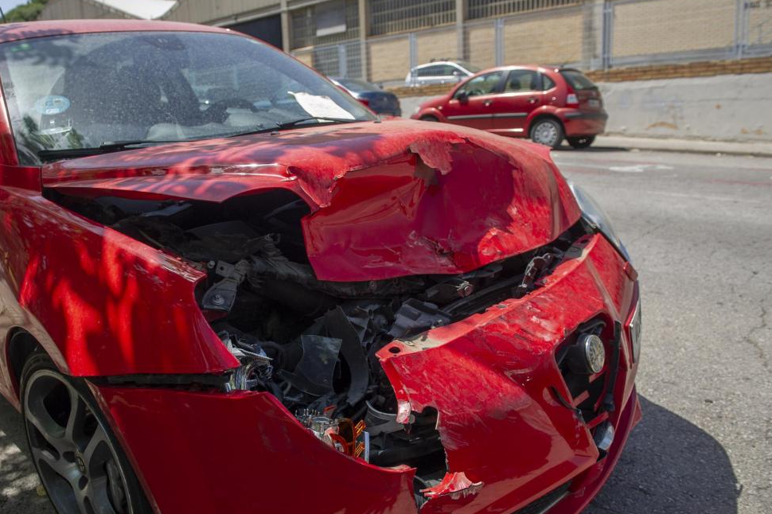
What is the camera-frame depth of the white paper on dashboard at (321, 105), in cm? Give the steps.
Edges: (287, 92), (355, 117)
Physical size across the line of sight ≈ 36.4 cm
Size in the image = √((355 − 287)² + (117 − 92)²) = 72 px
Focal length ≈ 710 px
Distance = focal length × physical size / size in the image = 710 × 36.4 / 72 = 358.9 cm
